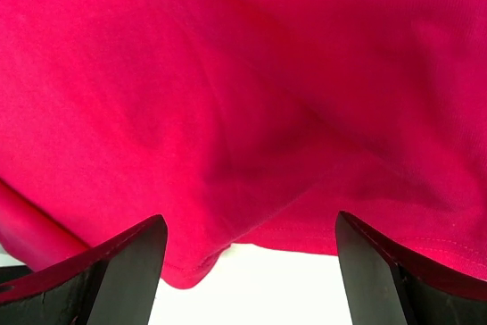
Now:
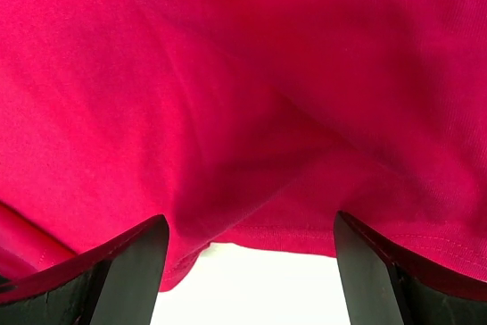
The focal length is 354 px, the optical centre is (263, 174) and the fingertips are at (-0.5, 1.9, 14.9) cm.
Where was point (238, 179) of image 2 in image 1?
[264, 183]
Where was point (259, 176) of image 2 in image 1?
[283, 180]
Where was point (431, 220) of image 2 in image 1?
[439, 223]
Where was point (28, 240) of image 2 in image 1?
[57, 241]
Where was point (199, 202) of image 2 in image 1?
[226, 204]
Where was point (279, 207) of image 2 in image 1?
[300, 209]
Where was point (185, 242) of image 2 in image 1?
[210, 242]
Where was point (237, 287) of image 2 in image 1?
[254, 287]
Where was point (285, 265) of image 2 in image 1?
[302, 266]
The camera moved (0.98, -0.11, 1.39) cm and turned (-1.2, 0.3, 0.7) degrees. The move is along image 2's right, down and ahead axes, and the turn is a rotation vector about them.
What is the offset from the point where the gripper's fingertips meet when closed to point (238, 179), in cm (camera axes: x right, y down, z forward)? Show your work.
In image 1: (264, 183)
Lens distortion: small
Without the rotation = (264, 183) rotated by (1.2, -0.3, -0.7) degrees = (262, 176)
Shift in x = 262 - 238 = 24 px
Pixels from centre = 262 - 263 = -1 px
Depth = (focal length * move right - pixels from centre * move ahead) / shift = (354 * 0.98 - (-1) * 1.39) / 24 = (346.92 - (-1.39)) / 24 = 348.31 / 24 = 14.5 cm
Right of the camera = (x - centre x) * depth / focal length = (238 - 263) * 14.5 / 354 = -1.0 cm
Down from the camera = (y - centre y) * depth / focal length = (179 - 174) * 14.5 / 354 = 0.2 cm
Offset = (right, down, depth) - fingertips = (-1.0, 0.2, 14.5) - (-0.5, 1.9, 14.9) = (-0.5, -1.7, -0.4) cm
Between the fingers? maybe
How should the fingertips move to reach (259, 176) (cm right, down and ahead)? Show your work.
In image 1: (283, 180)
Lens distortion: small
Without the rotation = (283, 180) rotated by (1.2, -0.3, -0.7) degrees = (281, 172)
Shift in x = 281 - 259 = 22 px
Pixels from centre = 281 - 263 = 18 px
Depth = (focal length * move right - pixels from centre * move ahead) / shift = (354 * 0.98 - 18 * 1.39) / 22 = (346.92 - 25.02) / 22 = 321.9 / 22 = 14.6 cm
Right of the camera = (x - centre x) * depth / focal length = (259 - 263) * 14.6 / 354 = -0.2 cm
Down from the camera = (y - centre y) * depth / focal length = (176 - 174) * 14.6 / 354 = 0.1 cm
Offset = (right, down, depth) - fingertips = (-0.2, 0.1, 14.6) - (-0.5, 1.9, 14.9) = (0.3, -1.8, -0.3) cm
Between the fingers? maybe
